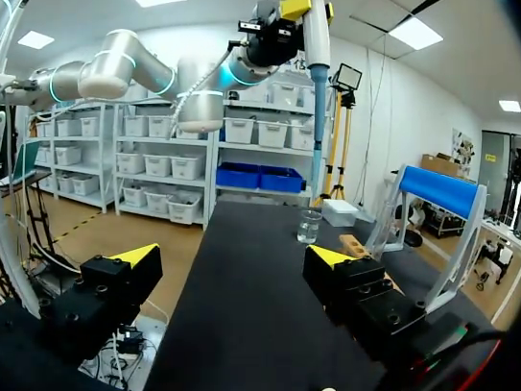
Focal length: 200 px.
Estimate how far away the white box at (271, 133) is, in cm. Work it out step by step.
Physical size ≈ 24.4 cm
Endpoints: (259, 133), (285, 135)
Apparent size = √((285 − 259)² + (135 − 133)²) = 26 px
Distance from the camera = focal length × physical size ÷ apparent size = 200 × 24.4 ÷ 26 = 187.7 cm
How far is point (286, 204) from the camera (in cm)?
244.5
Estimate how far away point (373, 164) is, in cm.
238.3
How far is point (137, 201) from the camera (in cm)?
221.8
